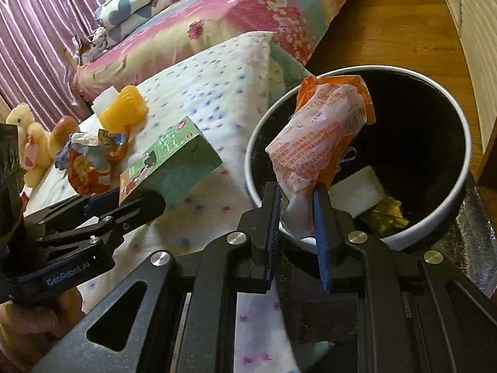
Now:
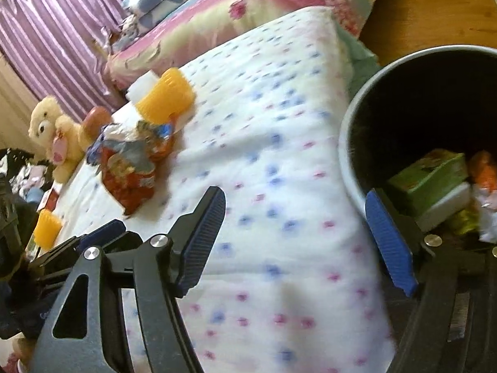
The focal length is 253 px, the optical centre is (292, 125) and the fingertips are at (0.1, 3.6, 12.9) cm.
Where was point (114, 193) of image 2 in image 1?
[77, 189]
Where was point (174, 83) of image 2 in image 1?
[130, 98]
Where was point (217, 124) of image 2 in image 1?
[161, 134]
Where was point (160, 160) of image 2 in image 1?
[115, 163]
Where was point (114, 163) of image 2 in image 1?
[78, 163]
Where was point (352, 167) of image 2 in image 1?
[251, 166]
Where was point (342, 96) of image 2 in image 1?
[261, 112]
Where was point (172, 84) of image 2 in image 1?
[128, 99]
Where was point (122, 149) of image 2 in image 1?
[86, 152]
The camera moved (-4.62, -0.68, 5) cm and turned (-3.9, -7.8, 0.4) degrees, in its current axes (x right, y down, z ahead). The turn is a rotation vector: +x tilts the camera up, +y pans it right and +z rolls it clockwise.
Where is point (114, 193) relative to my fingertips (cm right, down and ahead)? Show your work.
Same point in image 1: (77, 189)
Lens distortion: too large to triangulate
Estimated depth ≈ 22.1 cm
Right of the camera ≈ -19.8 cm
Down from the camera ≈ 7.5 cm
From the fingertips = (right, down, depth) − fingertips = (-19.8, 7.5, 22.1) − (0.1, 3.6, 12.9) = (-19.9, 3.9, 9.2) cm
Between the fingers? no
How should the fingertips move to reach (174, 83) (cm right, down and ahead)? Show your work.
Same point in image 1: (130, 98)
Lens distortion: too large to triangulate
Estimated depth ≈ 30.1 cm
Right of the camera ≈ -15.4 cm
Down from the camera ≈ -5.5 cm
From the fingertips = (right, down, depth) − fingertips = (-15.4, -5.5, 30.1) − (0.1, 3.6, 12.9) = (-15.5, -9.1, 17.2) cm
Between the fingers? no
